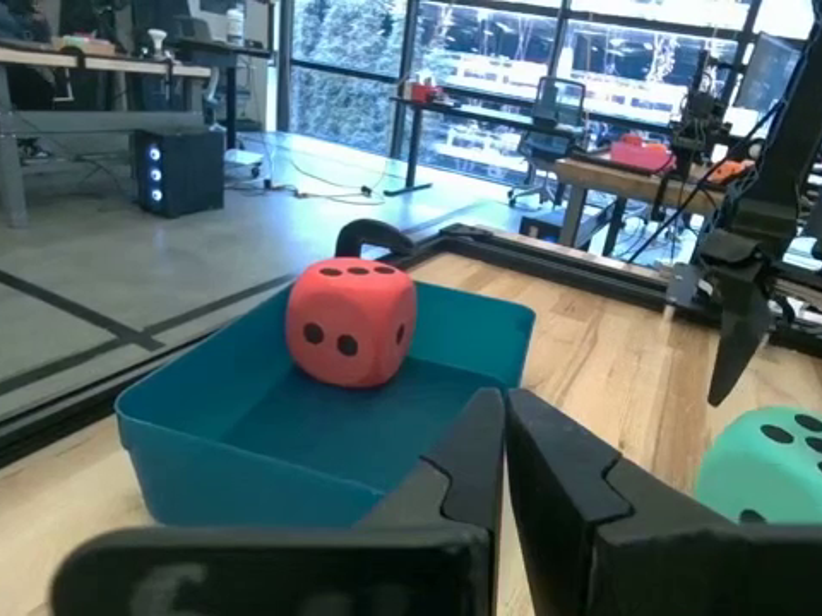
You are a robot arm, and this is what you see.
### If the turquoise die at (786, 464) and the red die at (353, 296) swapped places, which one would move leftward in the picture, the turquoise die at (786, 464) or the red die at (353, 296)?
the turquoise die

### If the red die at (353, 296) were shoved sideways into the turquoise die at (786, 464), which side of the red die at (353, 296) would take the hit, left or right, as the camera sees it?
right

